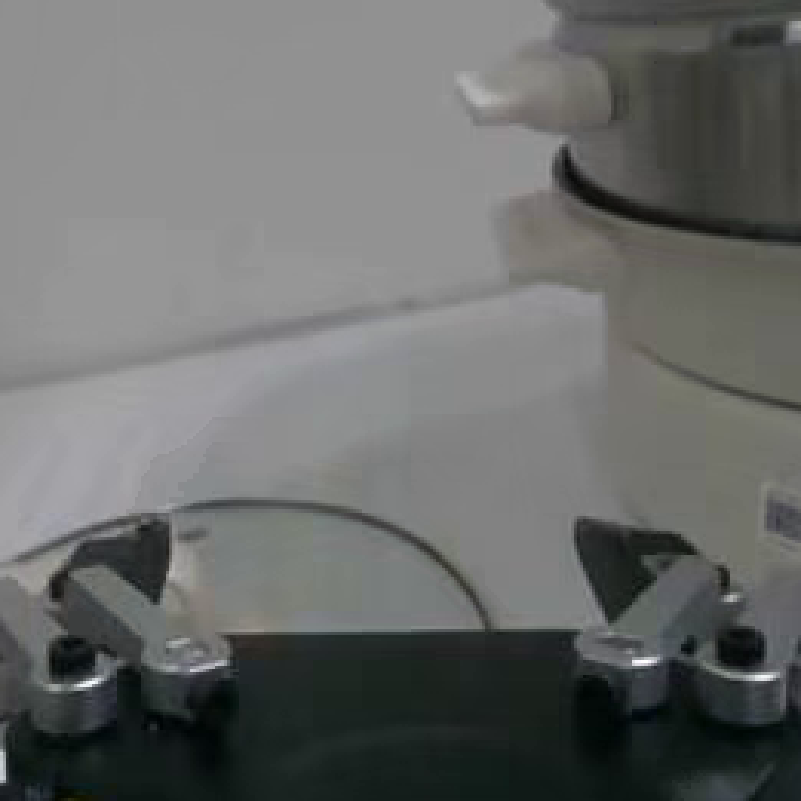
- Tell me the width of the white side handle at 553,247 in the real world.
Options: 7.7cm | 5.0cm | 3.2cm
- 3.2cm
